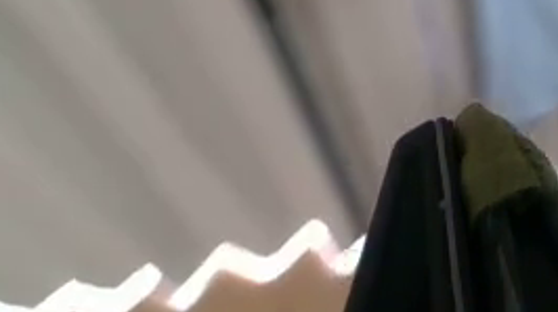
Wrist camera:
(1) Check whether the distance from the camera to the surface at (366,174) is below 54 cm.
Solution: no
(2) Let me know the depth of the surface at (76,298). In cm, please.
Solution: Somewhere near 157.1 cm.
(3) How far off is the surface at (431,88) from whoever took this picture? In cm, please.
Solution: Approximately 108.6 cm.
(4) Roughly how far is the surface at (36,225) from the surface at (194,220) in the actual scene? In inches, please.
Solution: approx 10.8 in
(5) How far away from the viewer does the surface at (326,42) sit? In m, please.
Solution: It's about 1.094 m away.
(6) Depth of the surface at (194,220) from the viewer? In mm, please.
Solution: About 1374 mm.
